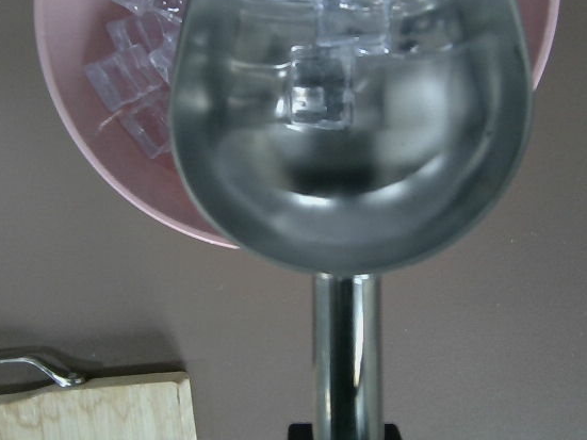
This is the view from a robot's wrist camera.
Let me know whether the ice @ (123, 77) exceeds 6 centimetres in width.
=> no
